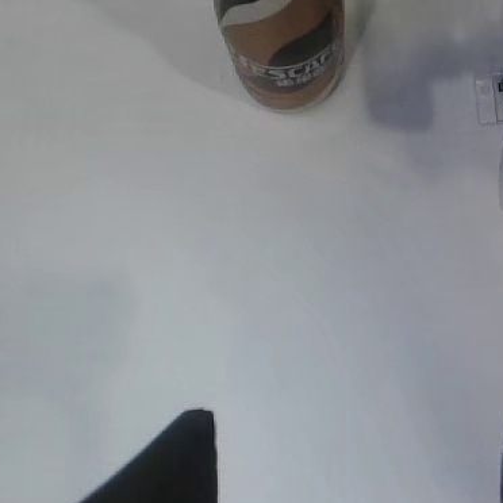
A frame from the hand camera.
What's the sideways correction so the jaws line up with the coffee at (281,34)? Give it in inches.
Left by 1.2 in
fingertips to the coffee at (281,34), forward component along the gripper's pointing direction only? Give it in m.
0.192 m
